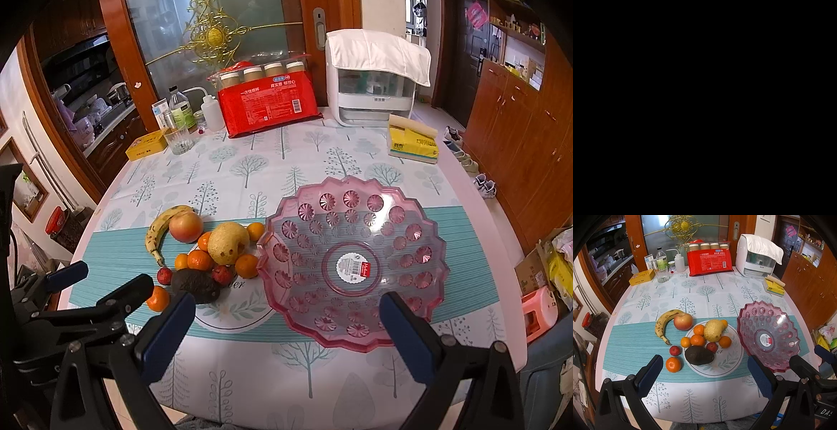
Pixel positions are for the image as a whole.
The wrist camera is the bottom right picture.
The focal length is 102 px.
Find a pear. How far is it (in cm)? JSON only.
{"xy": [714, 330], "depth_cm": 28.6}
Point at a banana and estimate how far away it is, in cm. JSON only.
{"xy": [664, 324], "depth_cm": 35.4}
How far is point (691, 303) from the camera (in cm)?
43.4
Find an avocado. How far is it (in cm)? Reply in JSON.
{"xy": [699, 355], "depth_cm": 26.1}
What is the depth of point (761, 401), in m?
0.217
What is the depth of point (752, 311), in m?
0.350
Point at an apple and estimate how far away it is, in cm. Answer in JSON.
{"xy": [683, 321], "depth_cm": 31.7}
